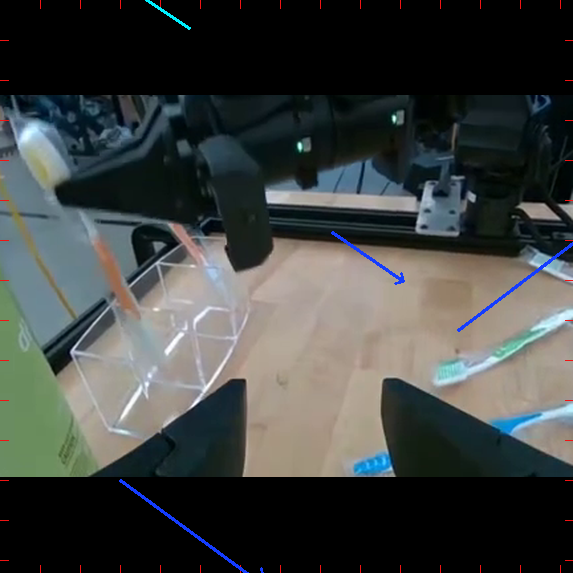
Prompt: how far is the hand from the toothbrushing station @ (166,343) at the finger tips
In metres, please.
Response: 0.321 metres in a straight line.

